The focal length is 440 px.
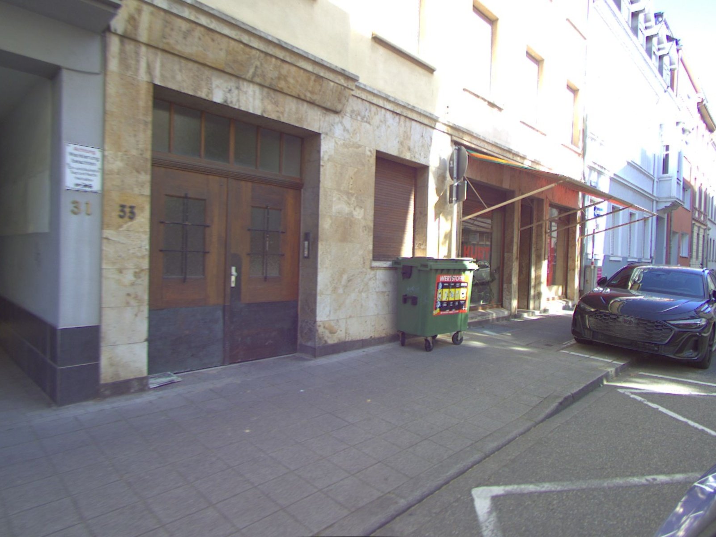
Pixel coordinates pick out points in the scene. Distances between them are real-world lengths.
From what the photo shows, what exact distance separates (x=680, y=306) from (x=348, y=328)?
4794 millimetres

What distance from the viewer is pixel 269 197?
5.75 meters

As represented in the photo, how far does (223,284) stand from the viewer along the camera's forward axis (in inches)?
209

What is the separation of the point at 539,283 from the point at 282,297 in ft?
25.8

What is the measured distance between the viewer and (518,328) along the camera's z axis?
28.5ft

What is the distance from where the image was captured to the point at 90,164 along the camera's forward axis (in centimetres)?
395

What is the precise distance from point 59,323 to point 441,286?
468 centimetres

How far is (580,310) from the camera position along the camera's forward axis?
285 inches

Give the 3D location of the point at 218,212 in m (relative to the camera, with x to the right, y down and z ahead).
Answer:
(-1.66, -0.64, 5.24)

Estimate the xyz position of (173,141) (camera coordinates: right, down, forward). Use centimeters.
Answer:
(-200, -133, 478)

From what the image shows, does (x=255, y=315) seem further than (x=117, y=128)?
Yes

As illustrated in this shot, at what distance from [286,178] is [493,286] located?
642 cm

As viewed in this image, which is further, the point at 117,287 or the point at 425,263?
the point at 425,263

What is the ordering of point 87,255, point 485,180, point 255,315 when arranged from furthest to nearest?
1. point 485,180
2. point 255,315
3. point 87,255

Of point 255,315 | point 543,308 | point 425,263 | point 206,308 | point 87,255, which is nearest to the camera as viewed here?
point 87,255

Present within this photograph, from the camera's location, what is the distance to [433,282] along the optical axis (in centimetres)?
637

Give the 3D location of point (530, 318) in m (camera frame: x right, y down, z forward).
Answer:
(3.91, 1.08, 10.12)

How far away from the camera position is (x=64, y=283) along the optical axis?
3809 millimetres

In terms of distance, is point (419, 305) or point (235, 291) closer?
point (235, 291)

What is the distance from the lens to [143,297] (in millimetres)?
4260

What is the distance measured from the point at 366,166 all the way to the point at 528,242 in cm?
661

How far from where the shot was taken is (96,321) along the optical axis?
4012 millimetres

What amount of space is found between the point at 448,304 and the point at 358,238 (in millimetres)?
1656
